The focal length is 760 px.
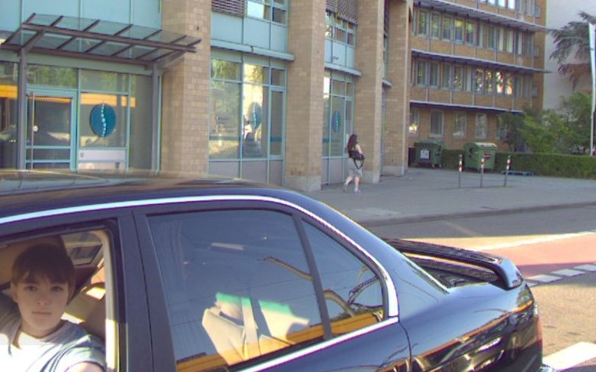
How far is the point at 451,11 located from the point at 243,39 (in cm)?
3625

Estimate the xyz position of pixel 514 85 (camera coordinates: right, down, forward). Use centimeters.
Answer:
(1574, -732, 6032)

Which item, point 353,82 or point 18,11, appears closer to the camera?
point 18,11

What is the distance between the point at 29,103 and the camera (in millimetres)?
16010

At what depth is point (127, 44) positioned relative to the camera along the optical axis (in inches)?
587

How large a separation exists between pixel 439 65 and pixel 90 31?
40975 mm

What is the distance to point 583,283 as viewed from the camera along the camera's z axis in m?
9.33

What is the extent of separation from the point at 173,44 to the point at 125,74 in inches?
55.7

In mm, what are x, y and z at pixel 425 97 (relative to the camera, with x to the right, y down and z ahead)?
(7419, -5149, 47694)

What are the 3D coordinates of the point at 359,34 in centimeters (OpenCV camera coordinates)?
(198, -493, 2615)

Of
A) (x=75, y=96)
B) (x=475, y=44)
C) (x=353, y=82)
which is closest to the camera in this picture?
(x=75, y=96)

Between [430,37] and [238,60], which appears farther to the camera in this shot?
[430,37]

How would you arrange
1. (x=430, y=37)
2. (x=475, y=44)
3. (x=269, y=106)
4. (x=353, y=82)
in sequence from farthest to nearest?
(x=475, y=44) → (x=430, y=37) → (x=353, y=82) → (x=269, y=106)

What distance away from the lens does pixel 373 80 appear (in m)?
26.1

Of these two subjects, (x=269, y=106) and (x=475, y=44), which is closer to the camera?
(x=269, y=106)

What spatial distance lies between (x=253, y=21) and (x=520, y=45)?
47.5 m

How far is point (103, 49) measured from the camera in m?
15.2

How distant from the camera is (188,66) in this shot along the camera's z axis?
16.3m

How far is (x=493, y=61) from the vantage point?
56812mm

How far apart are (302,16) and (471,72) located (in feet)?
121

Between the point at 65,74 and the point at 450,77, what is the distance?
41.3 meters

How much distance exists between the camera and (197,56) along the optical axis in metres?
16.6

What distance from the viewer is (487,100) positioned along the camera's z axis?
56783 millimetres
